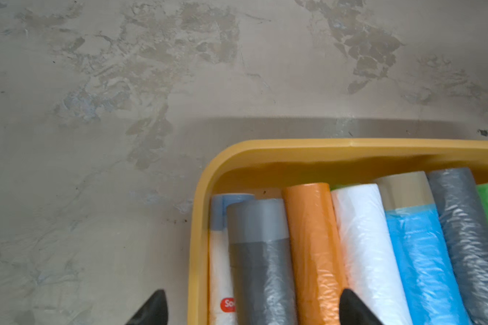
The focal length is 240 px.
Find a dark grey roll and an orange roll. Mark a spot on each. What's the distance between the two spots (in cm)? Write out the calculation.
Dark grey roll: at (264, 289), depth ≈ 17.2 cm
Orange roll: at (314, 271), depth ≈ 17.9 cm
Gap in the image plane ≈ 3.7 cm
Depth gap = 17.9 - 17.2 = 0.7 cm
Total distance = √(gap in the image plane² + depth gap²) = √(3.7² + 0.7²) = 3.8 cm
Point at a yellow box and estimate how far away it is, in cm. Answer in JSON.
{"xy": [351, 145], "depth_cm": 21.2}
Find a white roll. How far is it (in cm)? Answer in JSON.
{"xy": [219, 271], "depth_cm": 20.3}
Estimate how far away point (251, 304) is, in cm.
17.1
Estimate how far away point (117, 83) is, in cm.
27.7
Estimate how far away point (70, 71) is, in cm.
27.3
